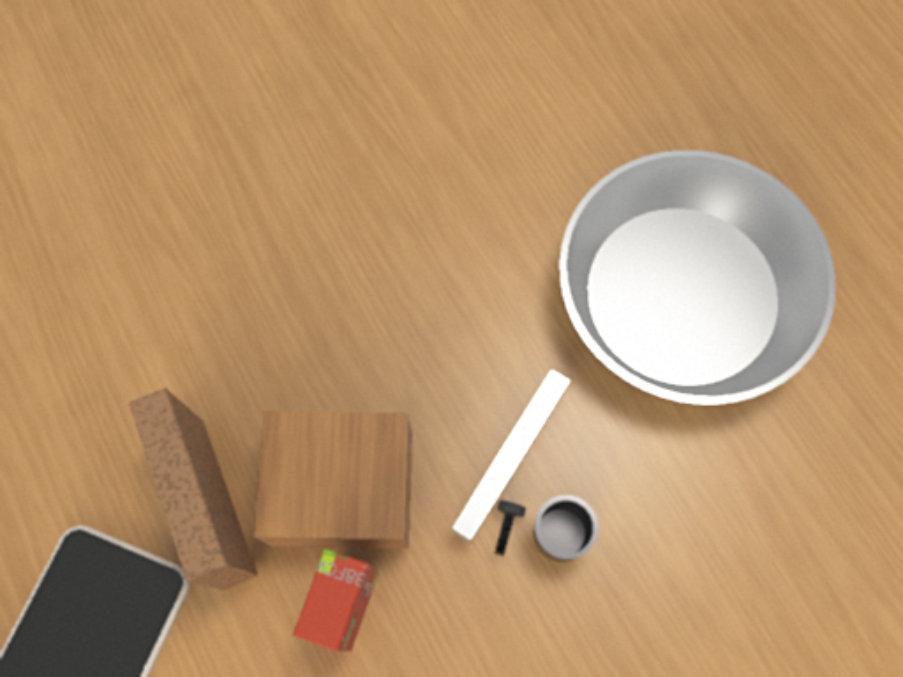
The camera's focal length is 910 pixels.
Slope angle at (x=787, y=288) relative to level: 58 deg
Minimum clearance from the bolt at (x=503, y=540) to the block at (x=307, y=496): 4 centimeters
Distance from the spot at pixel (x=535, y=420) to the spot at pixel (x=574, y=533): 6 centimeters
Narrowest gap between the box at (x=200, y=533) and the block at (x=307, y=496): 1 centimeter
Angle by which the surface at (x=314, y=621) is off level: 0 deg
